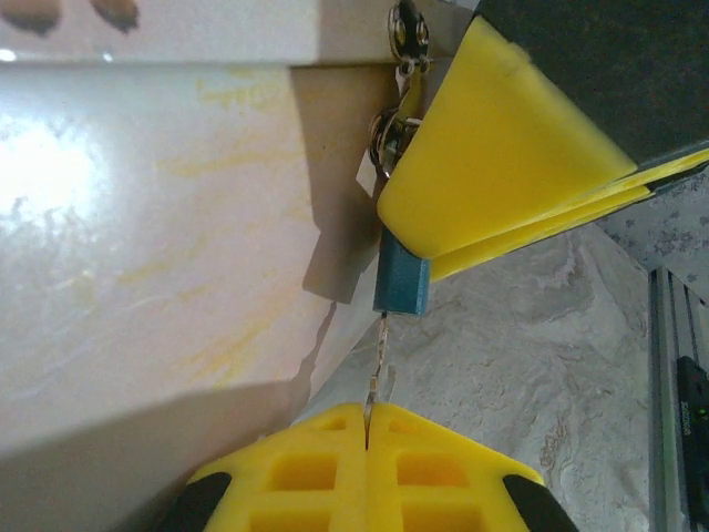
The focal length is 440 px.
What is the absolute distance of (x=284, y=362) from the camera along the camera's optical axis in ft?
0.271

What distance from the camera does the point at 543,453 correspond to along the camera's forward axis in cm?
27.8

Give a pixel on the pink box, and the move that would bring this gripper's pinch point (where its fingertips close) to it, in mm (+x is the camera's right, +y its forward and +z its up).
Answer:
(166,222), offset (-23, -45, 40)

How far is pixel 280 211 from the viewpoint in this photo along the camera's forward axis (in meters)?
0.069

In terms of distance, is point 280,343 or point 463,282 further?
point 463,282

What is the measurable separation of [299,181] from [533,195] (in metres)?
0.038

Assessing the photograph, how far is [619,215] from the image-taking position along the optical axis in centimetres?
63.4

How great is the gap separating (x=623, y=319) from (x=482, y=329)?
0.228m

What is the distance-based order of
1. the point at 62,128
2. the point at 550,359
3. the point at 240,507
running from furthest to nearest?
the point at 550,359 → the point at 240,507 → the point at 62,128

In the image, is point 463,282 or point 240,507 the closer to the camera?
point 240,507

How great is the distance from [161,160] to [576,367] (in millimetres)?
381

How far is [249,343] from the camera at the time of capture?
70 millimetres

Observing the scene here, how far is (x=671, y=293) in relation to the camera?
22.88 inches

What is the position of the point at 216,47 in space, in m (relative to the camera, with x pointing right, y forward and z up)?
(-0.015, 0.046, 0.023)

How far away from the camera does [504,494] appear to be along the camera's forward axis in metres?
0.059

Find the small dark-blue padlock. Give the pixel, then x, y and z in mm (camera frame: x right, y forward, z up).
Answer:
[399, 283], at (8, 85, -3)

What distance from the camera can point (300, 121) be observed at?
2.65 inches

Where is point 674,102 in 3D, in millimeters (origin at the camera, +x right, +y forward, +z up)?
(46, 63, 24)

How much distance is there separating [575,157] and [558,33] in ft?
0.064

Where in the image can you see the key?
(380, 360)
